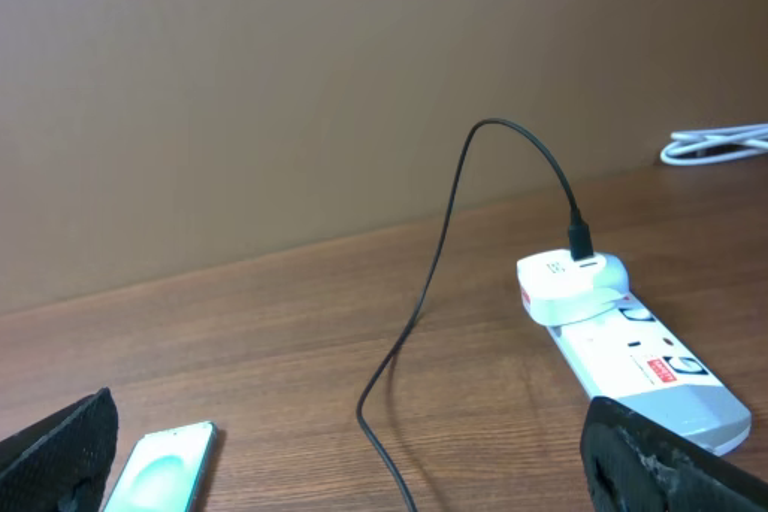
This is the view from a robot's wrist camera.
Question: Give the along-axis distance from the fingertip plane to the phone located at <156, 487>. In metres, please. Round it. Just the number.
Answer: 0.16

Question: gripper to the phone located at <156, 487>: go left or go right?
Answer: left

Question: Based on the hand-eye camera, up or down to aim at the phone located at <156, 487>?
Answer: down

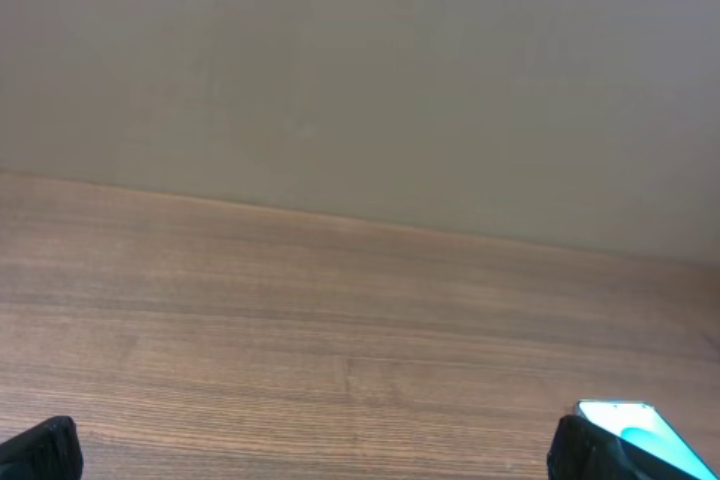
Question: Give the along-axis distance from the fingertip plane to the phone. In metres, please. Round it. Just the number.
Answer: 0.21

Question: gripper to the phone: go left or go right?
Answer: right

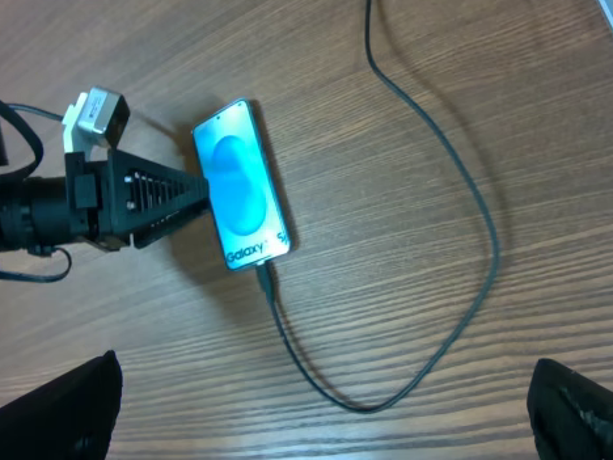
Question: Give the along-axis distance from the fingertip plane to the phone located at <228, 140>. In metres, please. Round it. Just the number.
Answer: 0.31

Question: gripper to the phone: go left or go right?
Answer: left

